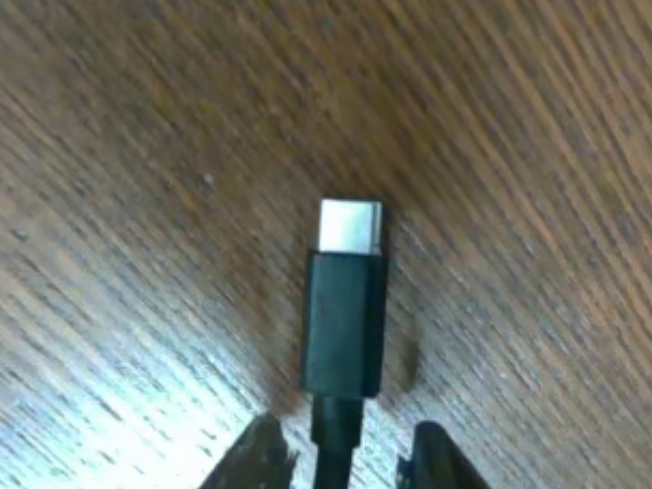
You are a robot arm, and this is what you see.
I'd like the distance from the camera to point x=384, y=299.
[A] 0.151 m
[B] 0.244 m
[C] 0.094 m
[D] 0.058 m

[C] 0.094 m

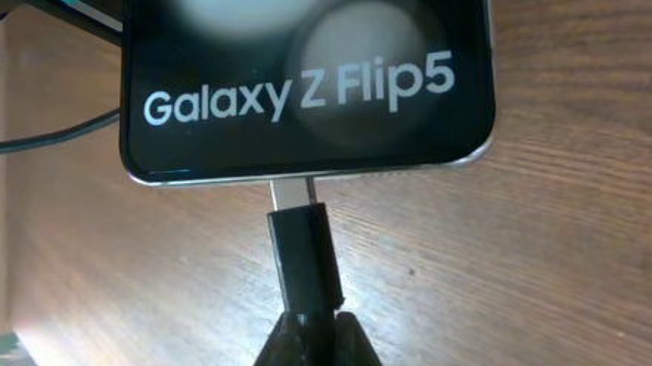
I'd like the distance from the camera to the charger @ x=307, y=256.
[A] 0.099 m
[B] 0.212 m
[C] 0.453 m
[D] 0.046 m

[A] 0.099 m

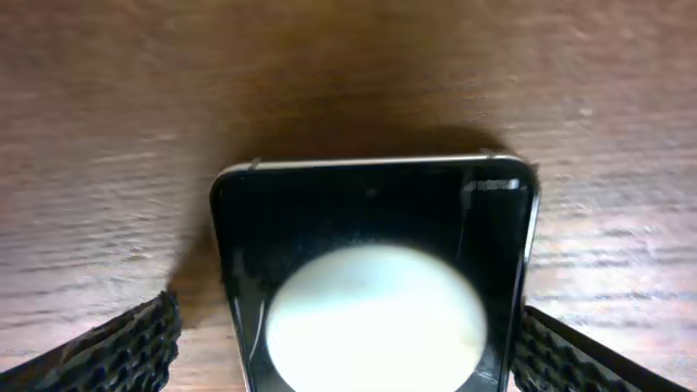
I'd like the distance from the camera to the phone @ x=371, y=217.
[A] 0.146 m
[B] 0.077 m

[B] 0.077 m

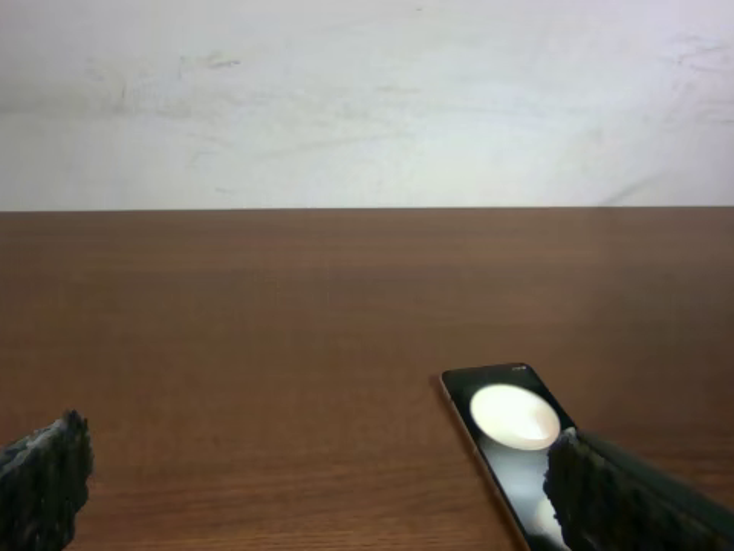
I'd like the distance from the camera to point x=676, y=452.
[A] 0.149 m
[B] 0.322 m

[B] 0.322 m

